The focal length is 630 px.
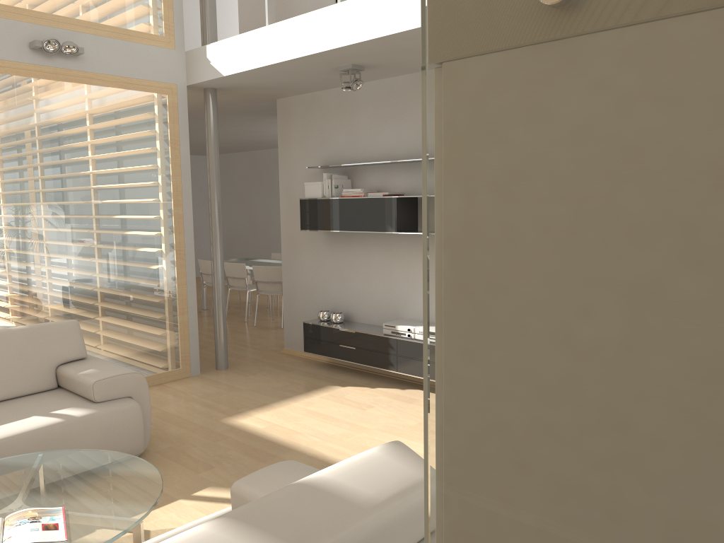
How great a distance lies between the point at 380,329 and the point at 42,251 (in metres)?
2.87

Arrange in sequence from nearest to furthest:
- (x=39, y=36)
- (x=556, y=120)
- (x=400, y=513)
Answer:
(x=556, y=120)
(x=400, y=513)
(x=39, y=36)

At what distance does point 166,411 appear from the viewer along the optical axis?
16.2 feet

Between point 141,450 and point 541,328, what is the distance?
4028 millimetres

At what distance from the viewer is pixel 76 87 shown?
5.01 m

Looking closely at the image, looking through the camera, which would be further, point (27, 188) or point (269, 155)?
point (269, 155)

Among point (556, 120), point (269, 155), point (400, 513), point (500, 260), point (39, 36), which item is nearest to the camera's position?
point (556, 120)

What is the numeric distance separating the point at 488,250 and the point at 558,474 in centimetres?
13

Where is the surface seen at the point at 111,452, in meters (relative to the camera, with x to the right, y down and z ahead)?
(-1.28, 0.92, 3.19)

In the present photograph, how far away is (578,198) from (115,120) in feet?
18.1

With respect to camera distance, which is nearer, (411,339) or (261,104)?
(411,339)

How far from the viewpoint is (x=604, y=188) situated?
1.03 ft

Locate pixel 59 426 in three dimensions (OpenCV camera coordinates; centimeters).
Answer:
(-170, 87, 353)

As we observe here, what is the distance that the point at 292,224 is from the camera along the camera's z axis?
6.58 meters

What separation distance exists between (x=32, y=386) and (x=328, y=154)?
334 cm

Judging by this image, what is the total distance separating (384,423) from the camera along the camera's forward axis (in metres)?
4.59

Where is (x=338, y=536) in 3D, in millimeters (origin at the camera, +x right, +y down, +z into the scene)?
(-60, 678, 1600)

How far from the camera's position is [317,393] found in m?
5.35

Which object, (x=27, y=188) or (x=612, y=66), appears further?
(x=27, y=188)

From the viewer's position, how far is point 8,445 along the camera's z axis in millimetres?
3332

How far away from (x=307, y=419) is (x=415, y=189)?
2149 mm

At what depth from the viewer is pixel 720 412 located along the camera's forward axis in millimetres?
287

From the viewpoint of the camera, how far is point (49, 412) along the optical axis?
366 centimetres
